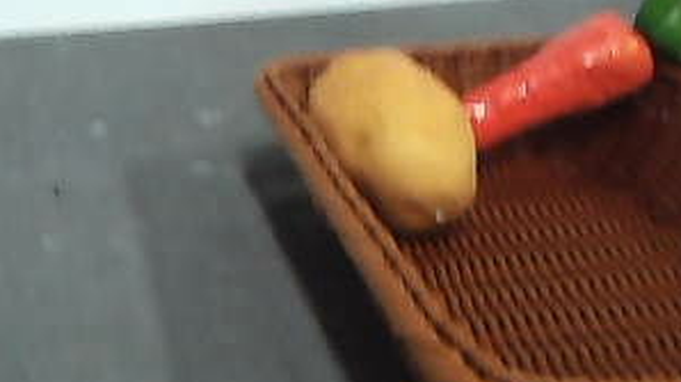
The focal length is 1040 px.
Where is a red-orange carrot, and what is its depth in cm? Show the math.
Pixel: (595, 62)
Opposite edges: (540, 49), (572, 113)
Apparent size = sqrt((572 - 540)**2 + (113 - 49)**2) = 72 px
Real size ~ 3.3 cm
Distance = focal length * real size / apparent size = 1040 * 3.3 / 72 = 47.7 cm
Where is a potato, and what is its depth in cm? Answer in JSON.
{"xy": [396, 124], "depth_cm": 41.2}
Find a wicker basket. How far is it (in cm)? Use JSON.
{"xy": [661, 314], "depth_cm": 38.5}
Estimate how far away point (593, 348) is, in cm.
36.7
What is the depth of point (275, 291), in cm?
42.8
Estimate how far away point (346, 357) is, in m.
0.385
